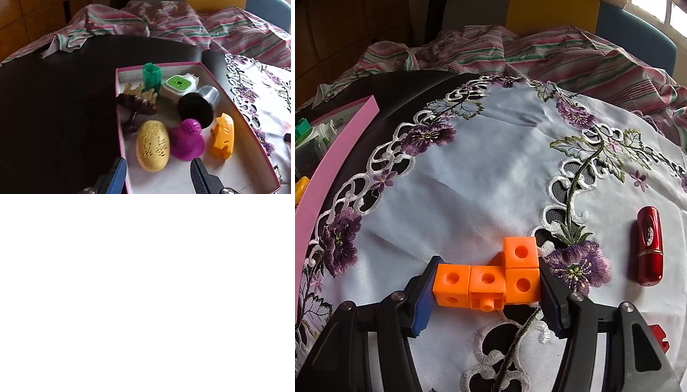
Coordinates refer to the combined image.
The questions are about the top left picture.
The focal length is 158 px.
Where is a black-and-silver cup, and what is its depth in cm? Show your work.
Position in the image: (197, 105)
Edges: (182, 96), (214, 110)
Apparent size = sqrt((214 - 182)^2 + (110 - 96)^2) = 35 px
Real size ≈ 5.1 cm
Depth = focal length * real size / apparent size = 158 * 5.1 / 35 = 23.0 cm
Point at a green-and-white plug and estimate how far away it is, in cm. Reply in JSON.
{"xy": [180, 84], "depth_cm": 25.1}
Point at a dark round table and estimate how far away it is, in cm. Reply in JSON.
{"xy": [43, 106], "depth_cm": 27.2}
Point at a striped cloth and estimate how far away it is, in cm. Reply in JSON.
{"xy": [184, 24], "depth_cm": 60.1}
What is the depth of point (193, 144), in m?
0.205
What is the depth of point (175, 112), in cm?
26.7
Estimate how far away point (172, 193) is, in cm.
17.9
